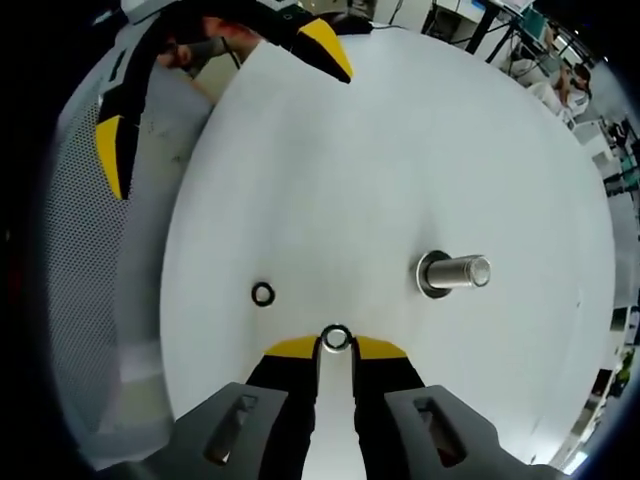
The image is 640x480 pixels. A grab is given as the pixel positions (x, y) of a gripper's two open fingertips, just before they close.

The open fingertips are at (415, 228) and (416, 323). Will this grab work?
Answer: No

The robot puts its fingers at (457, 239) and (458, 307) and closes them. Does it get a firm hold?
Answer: Yes

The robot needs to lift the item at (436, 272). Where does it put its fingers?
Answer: [[440, 312], [458, 236]]

